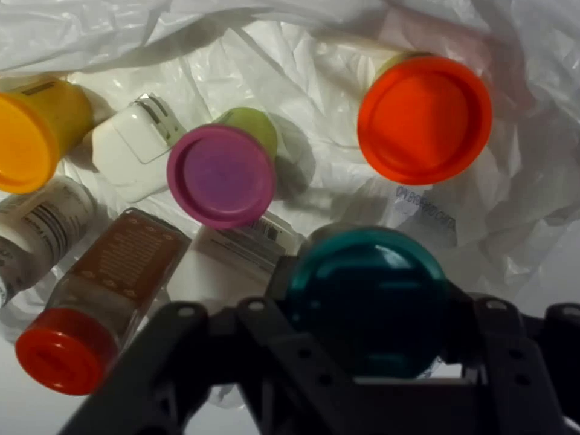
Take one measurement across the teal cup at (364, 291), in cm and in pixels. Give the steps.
Real size ≈ 5.2 cm
Edge pixels: (311, 247), (439, 354)
Size in the image = √((439 - 311)² + (354 - 247)²) = 167 px
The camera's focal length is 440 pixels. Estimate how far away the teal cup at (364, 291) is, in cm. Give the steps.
Depth = focal length · real size / size in the image = 440 · 5.2 / 167 = 13.7 cm
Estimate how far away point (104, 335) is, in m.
0.21
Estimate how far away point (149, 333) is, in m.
0.11
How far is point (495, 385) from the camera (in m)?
0.09
